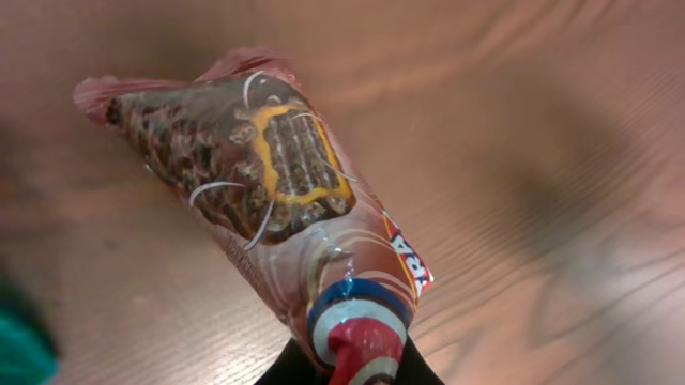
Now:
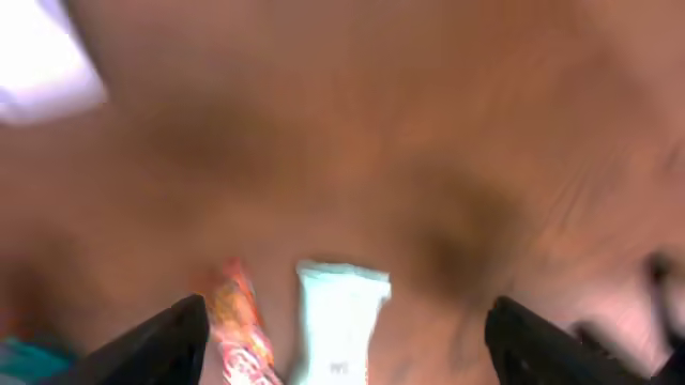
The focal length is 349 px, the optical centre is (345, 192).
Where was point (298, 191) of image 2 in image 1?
[343, 61]
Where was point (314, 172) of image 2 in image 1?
[369, 34]
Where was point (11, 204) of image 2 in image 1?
out of view
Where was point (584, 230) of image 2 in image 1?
out of view
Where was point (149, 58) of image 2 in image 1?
out of view
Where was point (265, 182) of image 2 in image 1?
[294, 39]
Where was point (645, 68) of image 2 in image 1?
out of view
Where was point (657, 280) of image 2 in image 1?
out of view
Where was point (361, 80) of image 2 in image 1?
out of view
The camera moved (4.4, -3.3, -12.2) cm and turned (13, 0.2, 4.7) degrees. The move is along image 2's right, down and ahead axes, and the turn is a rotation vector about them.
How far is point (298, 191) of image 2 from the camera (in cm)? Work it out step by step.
Same point in image 1: (343, 61)
Lens distortion: small
Without the rotation = (343, 61) rotated by (-13, -0.2, -4.7) degrees = (335, 146)
Disparity in y = 146 − 191 = -45 px
Pixels from centre = 146 − 192 = -46 px
Depth = (focal length × move down − pixels from centre × move ahead) / disparity = (349 × (-3.3) − (-46) × (-12.2)) / (-45) = (-1151.7 − 561.2) / (-45) = -1712.9 / (-45) = 38.1 cm
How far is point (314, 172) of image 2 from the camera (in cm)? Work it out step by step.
Same point in image 1: (369, 34)
Lens distortion: small
Without the rotation = (369, 34) rotated by (-13, -0.2, -4.7) degrees = (357, 121)
Disparity in y = 121 − 172 = -51 px
Pixels from centre = 121 − 192 = -71 px
Depth = (focal length × move down − pixels from centre × move ahead) / disparity = (349 × (-3.3) − (-71) × (-12.2)) / (-51) = (-1151.7 − 866.2) / (-51) = -2017.9 / (-51) = 39.6 cm
